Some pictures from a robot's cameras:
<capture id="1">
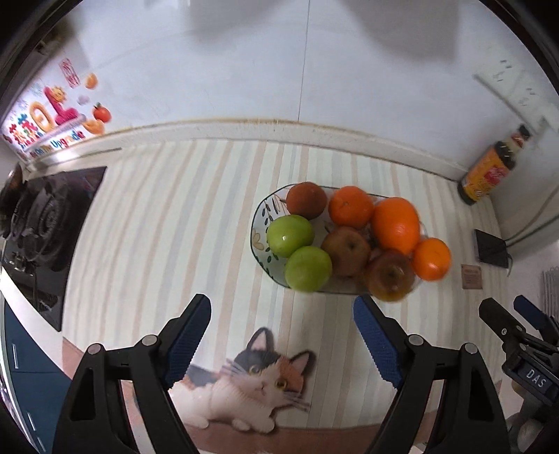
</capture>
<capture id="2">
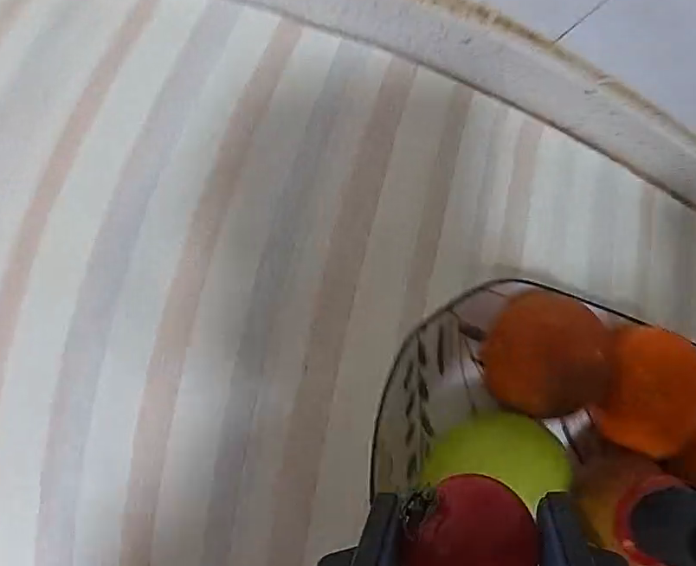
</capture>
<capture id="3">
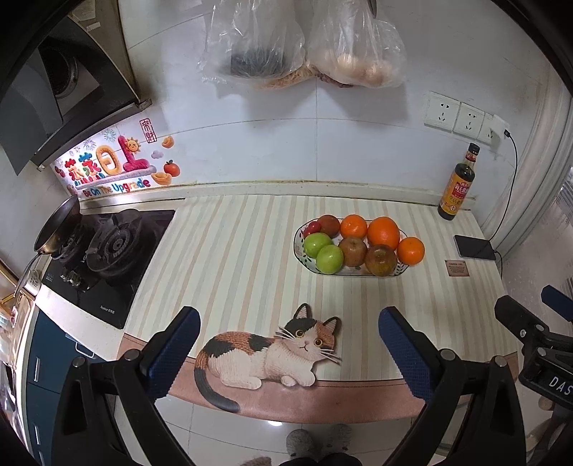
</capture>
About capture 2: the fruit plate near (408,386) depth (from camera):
209 mm
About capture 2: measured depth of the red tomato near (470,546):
97 mm
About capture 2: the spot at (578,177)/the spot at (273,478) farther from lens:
the spot at (578,177)
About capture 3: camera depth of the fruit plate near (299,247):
483 mm
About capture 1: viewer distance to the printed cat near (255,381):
237 mm
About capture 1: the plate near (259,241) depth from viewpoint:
286 mm
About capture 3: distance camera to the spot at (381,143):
465 mm
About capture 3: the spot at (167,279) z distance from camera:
476 mm
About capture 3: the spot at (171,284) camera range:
467 mm
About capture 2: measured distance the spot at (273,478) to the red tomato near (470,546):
125 mm
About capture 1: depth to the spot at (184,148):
377 mm
